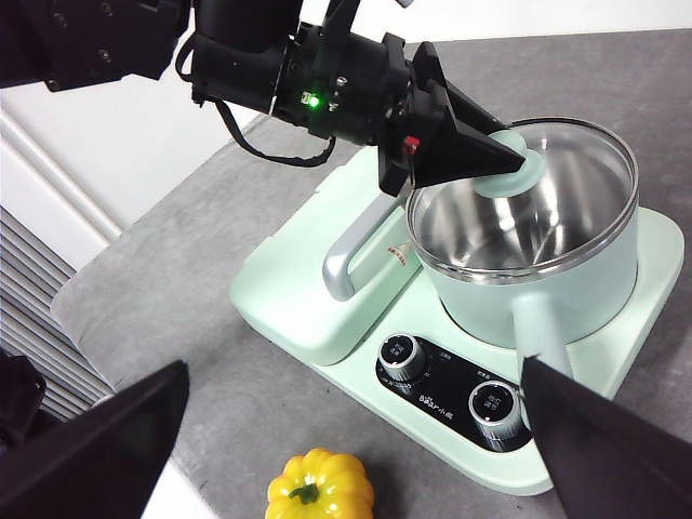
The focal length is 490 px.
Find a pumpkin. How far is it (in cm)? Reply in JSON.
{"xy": [319, 488], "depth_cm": 35.7}
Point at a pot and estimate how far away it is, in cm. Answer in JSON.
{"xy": [561, 291], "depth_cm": 31.3}
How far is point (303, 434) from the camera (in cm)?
45.4
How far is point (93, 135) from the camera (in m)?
1.413
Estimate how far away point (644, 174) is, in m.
0.498
